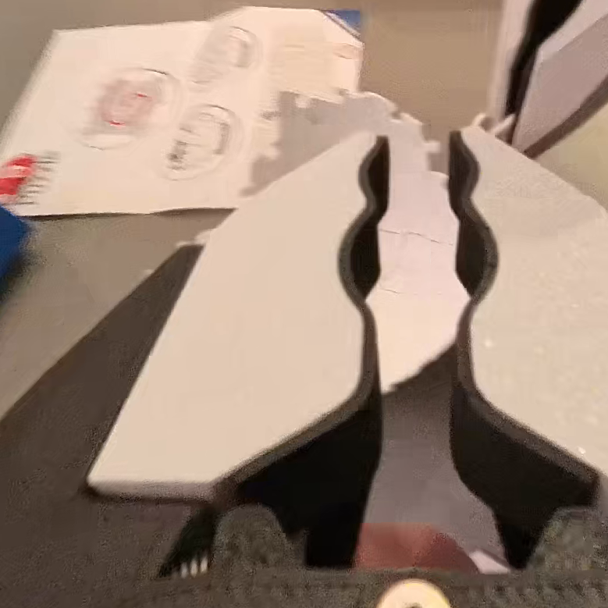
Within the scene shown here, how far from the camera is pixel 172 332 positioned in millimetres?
86

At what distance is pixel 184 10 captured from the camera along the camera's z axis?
1.365ft

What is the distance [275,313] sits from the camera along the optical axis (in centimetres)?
8.5

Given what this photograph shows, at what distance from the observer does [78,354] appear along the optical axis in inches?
3.35

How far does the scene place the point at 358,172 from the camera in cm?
10.8
